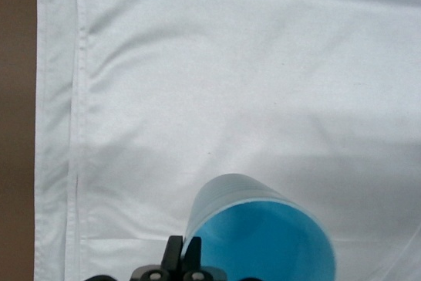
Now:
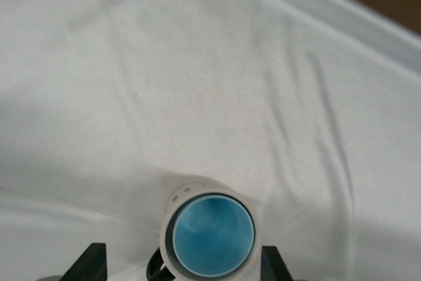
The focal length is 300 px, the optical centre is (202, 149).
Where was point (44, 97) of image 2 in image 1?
[274, 165]
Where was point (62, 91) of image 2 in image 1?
[286, 156]
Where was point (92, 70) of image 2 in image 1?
[307, 132]
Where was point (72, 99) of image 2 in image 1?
[296, 161]
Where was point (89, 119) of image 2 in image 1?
[311, 172]
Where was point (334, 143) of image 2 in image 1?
out of view
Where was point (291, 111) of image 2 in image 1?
out of view
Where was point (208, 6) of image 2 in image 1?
[393, 45]
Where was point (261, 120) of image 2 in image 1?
out of view
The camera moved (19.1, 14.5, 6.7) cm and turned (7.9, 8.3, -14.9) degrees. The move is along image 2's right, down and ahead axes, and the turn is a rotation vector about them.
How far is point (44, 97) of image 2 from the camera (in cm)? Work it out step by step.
In image 1: (274, 165)
Lens distortion: small
Corrected for the turn = (274, 165) rotated by (-7.9, -8.3, 14.9) degrees = (219, 218)
Shift in x = 219 - 44 = 175 px
Pixels from centre = 219 - 202 = 17 px
Depth = (focal length · move right - pixels from centre · move ahead) / shift = (300 · 19.1 - 17 · 6.7) / 175 = (5730 - 113.9) / 175 = 5616.1 / 175 = 32.1 cm
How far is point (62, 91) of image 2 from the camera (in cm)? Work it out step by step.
In image 1: (286, 156)
Lens distortion: small
Corrected for the turn = (286, 156) rotated by (-7.9, -8.3, 14.9) degrees = (232, 212)
Shift in x = 232 - 62 = 170 px
Pixels from centre = 232 - 202 = 30 px
Depth = (focal length · move right - pixels from centre · move ahead) / shift = (300 · 19.1 - 30 · 6.7) / 170 = (5730 - 201) / 170 = 5529 / 170 = 32.5 cm
